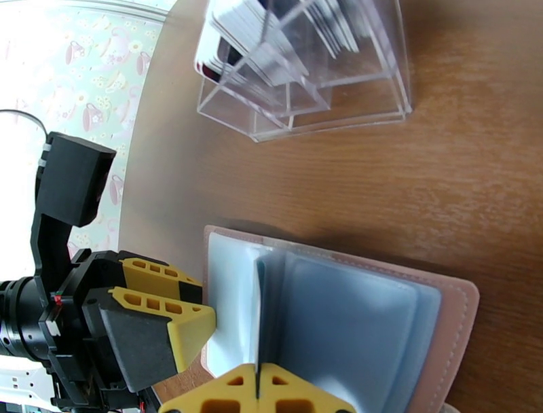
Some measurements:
Question: Distance from the surface at x=379, y=92 to the surface at x=455, y=384?
(a) 0.155 meters
(b) 0.309 meters
(c) 0.219 meters
(d) 0.110 meters
Answer: d

Question: Please tell me the depth of the surface at x=473, y=291 as seen from the camera.
(a) 0.133 meters
(b) 0.033 meters
(c) 0.016 meters
(d) 0.066 meters
Answer: d

Question: How far away from the viewer does the surface at x=274, y=329 sit?
(a) 0.067 meters
(b) 0.126 meters
Answer: b

Question: Camera distance of the surface at x=59, y=76?
(a) 0.443 meters
(b) 0.853 meters
Answer: a

